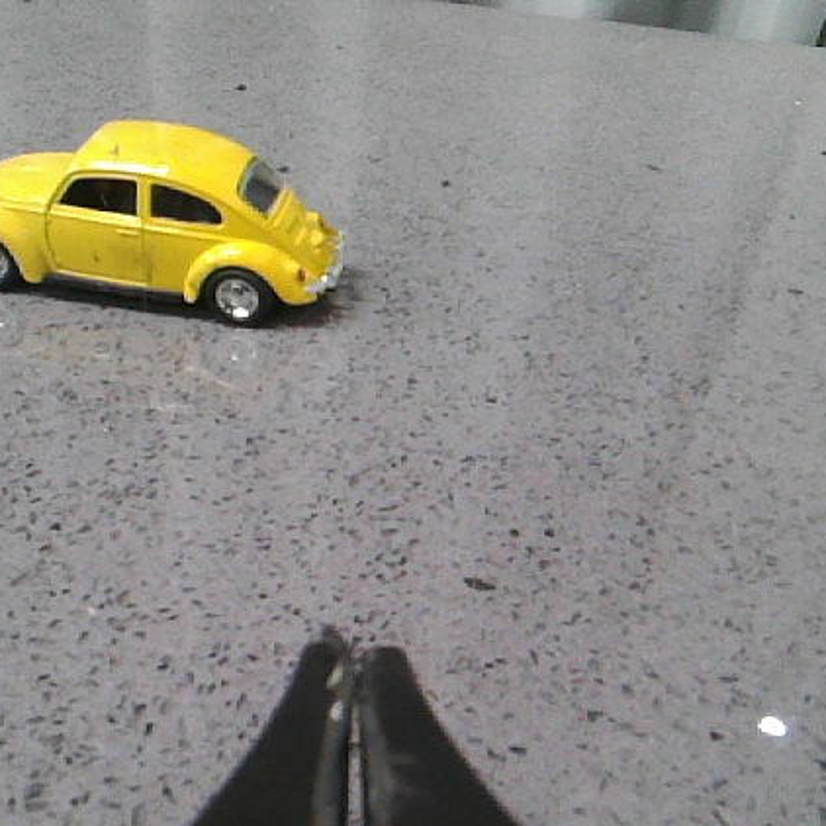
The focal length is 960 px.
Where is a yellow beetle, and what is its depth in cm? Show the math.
Pixel: (143, 220)
Edges: (134, 288), (157, 121)
Size in the image = √((157 − 134)² + (288 − 121)²) = 169 px
True size ≈ 4.7 cm
Depth = focal length × true size ÷ size in the image = 960 × 4.7 ÷ 169 = 26.7 cm
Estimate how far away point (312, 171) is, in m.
0.352
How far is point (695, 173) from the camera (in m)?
0.383
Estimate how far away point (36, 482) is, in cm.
20.5
